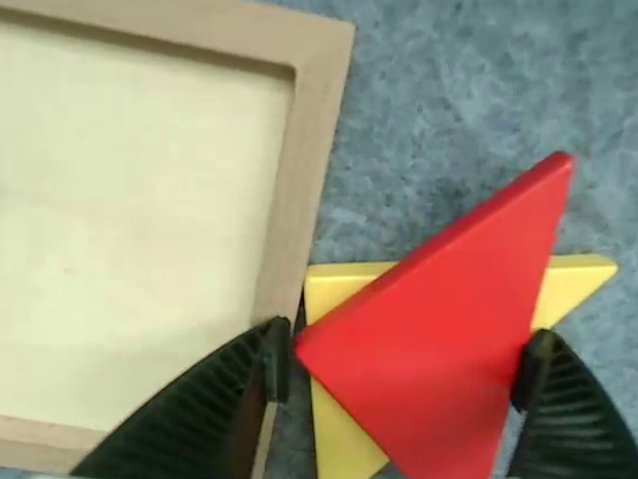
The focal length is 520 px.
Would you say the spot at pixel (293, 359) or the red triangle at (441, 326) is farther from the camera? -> The spot at pixel (293, 359).
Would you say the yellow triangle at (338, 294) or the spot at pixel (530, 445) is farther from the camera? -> The yellow triangle at (338, 294).
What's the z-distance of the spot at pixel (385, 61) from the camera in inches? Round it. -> 4 in.
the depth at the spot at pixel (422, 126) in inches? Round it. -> 4 in.
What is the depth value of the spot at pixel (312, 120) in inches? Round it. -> 4 in.
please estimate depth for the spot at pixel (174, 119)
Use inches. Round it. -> 4 in.
